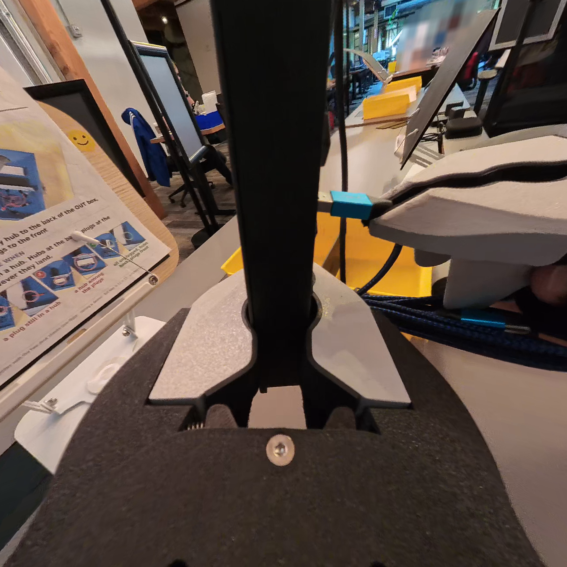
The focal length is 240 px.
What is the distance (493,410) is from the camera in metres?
0.253

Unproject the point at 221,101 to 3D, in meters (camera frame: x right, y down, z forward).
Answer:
(-0.609, -1.789, 2.341)

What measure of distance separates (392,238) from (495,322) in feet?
0.189

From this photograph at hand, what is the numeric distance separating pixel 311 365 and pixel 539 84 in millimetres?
2234

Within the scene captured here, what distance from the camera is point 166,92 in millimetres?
733

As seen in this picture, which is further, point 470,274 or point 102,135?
point 102,135

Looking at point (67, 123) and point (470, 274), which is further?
point (67, 123)

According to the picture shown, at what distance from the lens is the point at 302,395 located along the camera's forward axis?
0.987 ft

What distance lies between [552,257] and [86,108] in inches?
37.66

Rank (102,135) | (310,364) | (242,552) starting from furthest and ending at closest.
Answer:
(102,135), (310,364), (242,552)

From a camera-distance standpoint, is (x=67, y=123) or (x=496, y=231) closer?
(x=496, y=231)

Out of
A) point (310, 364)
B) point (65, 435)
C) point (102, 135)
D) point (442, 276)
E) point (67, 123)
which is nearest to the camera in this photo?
point (310, 364)

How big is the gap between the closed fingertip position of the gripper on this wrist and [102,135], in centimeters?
86.0

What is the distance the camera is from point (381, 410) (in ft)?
0.201

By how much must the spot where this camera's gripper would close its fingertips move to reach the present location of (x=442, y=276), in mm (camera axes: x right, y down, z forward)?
(277, -4, 268)

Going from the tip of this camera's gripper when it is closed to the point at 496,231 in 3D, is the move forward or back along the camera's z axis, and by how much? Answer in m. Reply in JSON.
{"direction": "back", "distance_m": 0.072}

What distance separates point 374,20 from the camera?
4894mm

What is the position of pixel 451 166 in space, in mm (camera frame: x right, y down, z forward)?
(67, -47, 95)

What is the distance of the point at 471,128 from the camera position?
3.325 feet

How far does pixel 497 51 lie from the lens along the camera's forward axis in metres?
1.467

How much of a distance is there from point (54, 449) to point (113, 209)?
0.313 m

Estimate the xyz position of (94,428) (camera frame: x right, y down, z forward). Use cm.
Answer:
(-4.4, 3.4, 5.6)

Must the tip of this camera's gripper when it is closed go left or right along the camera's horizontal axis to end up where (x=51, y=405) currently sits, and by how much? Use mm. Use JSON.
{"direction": "left", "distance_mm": 319}

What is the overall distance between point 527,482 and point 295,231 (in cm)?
31.8

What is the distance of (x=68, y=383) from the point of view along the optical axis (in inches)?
14.80

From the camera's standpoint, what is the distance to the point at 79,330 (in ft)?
0.827

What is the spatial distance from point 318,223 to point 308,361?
1.425 feet
